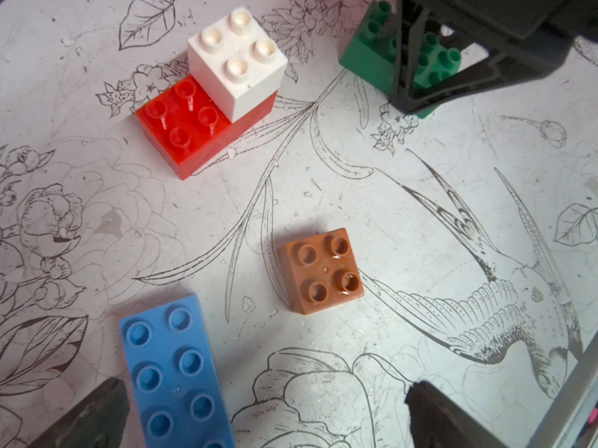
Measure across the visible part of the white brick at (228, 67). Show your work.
Real size ≈ 3.5 cm
Edges: (203, 88), (268, 36)
Size in the image = sqrt((268 - 203)^2 + (88 - 36)^2) = 83 px
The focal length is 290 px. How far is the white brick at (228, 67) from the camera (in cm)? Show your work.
Depth = focal length * real size / size in the image = 290 * 3.5 / 83 = 12.2 cm
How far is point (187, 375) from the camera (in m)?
0.114
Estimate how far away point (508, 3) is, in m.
0.100
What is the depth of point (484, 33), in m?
0.113
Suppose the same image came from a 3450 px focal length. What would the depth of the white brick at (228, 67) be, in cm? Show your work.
Depth = focal length * real size / size in the image = 3450 * 3.5 / 83 = 145.5 cm
